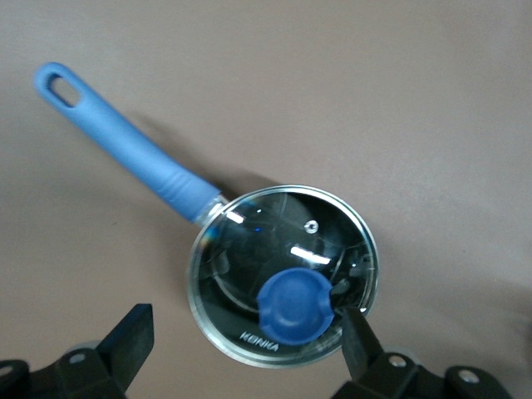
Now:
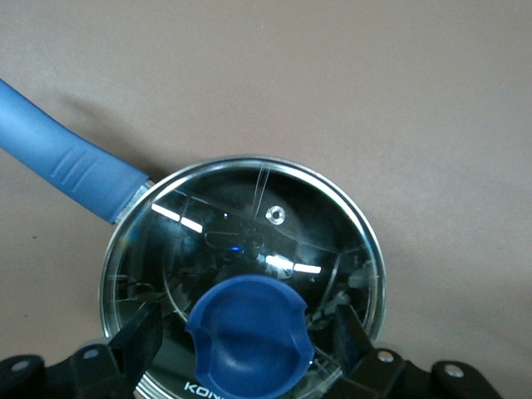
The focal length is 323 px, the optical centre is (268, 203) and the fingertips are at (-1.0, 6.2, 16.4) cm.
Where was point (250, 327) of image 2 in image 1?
[295, 300]
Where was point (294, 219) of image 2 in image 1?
[321, 228]
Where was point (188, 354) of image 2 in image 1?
[235, 315]
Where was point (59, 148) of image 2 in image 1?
[168, 173]
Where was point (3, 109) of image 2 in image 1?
[132, 144]
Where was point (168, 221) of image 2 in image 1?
[238, 226]
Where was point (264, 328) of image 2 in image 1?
[304, 300]
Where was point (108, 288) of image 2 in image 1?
[195, 269]
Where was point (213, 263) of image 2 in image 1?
[265, 256]
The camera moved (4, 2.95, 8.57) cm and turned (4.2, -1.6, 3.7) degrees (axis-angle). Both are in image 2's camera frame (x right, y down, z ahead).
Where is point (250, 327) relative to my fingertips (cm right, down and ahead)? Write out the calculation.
Match in image 1: (295, 300)
Lens distortion: small
With the camera's turn undone = (295, 300) rotated by (-4.2, 1.6, -3.7) degrees = (312, 324)
Shift in x = 312 − 250 = 62 px
Pixels from centre = 312 − 268 = 44 px
Depth = (focal length × move right − pixels from centre × move ahead) / shift = (323 × 4 − 44 × 8.57) / 62 = (1292 − 377.08) / 62 = 914.92 / 62 = 14.8 cm
Right of the camera = (x − centre x) × depth / focal length = (250 − 268) × 14.8 / 323 = -0.8 cm
Down from the camera = (y − centre y) × depth / focal length = (327 − 203) × 14.8 / 323 = 5.7 cm
Offset = (right, down, depth) − fingertips = (-0.8, 5.7, 14.8) − (-1.0, 6.2, 16.4) = (0.2, -0.5, -1.6) cm
Between the fingers? yes
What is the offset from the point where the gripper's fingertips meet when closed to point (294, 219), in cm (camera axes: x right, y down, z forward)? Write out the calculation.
Match in image 1: (321, 228)
Lens distortion: small
With the camera's turn undone = (321, 228) rotated by (-4.2, 1.6, -3.7) degrees = (333, 248)
Shift in x = 333 − 294 = 39 px
Pixels from centre = 333 − 268 = 65 px
Depth = (focal length × move right − pixels from centre × move ahead) / shift = (323 × 4 − 65 × 8.57) / 39 = (1292 − 557.05) / 39 = 734.95 / 39 = 18.8 cm
Right of the camera = (x − centre x) × depth / focal length = (294 − 268) × 18.8 / 323 = 1.5 cm
Down from the camera = (y − centre y) × depth / focal length = (219 − 203) × 18.8 / 323 = 0.9 cm
Offset = (right, down, depth) − fingertips = (1.5, 0.9, 18.8) − (-1.0, 6.2, 16.4) = (2.5, -5.3, 2.4) cm
Between the fingers? no
